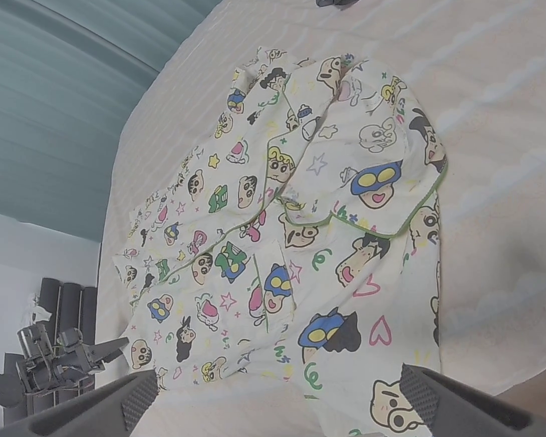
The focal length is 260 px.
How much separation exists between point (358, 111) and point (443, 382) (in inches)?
10.45

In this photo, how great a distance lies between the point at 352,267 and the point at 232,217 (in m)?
0.184

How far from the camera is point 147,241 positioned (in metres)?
0.523

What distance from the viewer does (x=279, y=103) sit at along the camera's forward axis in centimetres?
33.8

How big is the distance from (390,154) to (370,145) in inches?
1.01

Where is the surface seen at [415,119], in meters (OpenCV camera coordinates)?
(0.116, -0.084, 0.193)

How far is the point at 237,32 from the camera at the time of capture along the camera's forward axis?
63.3 centimetres

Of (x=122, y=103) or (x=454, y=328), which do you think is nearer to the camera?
(x=454, y=328)

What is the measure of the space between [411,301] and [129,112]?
72.25 inches

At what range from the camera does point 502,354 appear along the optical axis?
0.128 metres

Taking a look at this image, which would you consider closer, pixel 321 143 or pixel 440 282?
pixel 440 282

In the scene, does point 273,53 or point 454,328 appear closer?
point 454,328

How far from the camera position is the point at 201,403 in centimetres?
27.7

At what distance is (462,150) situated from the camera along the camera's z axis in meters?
0.185

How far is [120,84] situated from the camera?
1.333m

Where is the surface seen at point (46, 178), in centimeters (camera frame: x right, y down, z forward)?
(-168.7, -34.0, 155.5)

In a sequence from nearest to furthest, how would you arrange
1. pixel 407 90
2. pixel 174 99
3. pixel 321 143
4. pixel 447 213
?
pixel 447 213, pixel 407 90, pixel 321 143, pixel 174 99

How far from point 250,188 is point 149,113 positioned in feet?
2.902

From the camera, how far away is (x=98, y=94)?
1321 millimetres

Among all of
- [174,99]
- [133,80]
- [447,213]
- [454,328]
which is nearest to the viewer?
[454,328]

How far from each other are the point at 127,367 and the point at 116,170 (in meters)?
0.913

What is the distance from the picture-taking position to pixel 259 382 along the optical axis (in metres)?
0.235

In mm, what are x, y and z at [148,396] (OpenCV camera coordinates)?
(-46, 64, 76)
